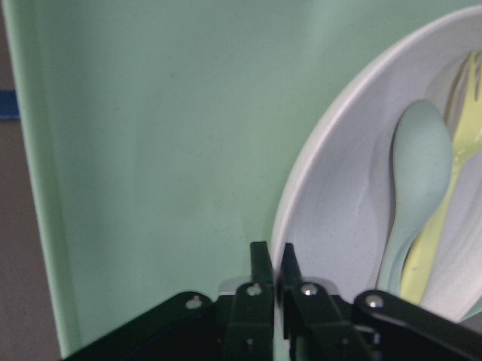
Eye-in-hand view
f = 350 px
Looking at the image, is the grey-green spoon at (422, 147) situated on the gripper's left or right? To center on the grey-green spoon at (422, 147), the arm must translate right.
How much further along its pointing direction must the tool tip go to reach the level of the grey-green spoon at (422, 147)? The forward distance from the fingertips along the tool axis to the grey-green spoon at (422, 147) is 30 mm.
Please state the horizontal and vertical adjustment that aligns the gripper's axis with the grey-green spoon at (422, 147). The sideways and vertical offset from the gripper's axis to the grey-green spoon at (422, 147) is 76 mm right and 50 mm up.
